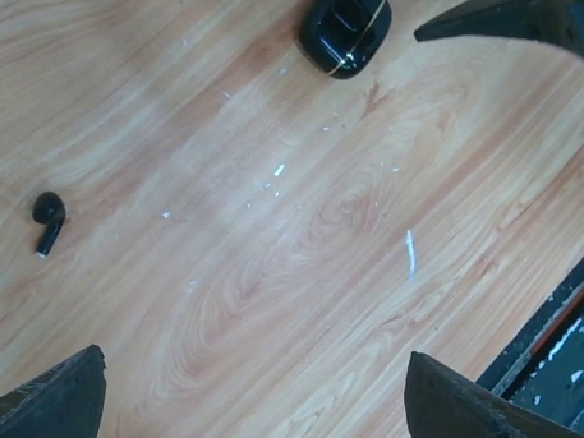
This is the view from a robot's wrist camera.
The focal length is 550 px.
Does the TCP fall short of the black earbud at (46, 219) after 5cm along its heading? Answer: yes
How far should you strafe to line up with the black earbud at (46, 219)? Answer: left by 4.0in
